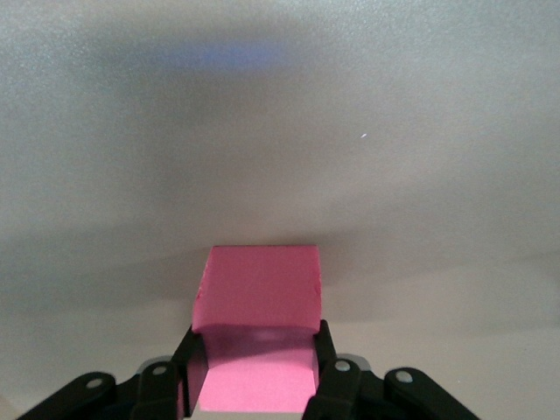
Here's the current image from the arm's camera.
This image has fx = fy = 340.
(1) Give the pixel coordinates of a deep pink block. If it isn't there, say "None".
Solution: (258, 288)
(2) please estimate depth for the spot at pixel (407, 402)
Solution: approx. 3.8 inches
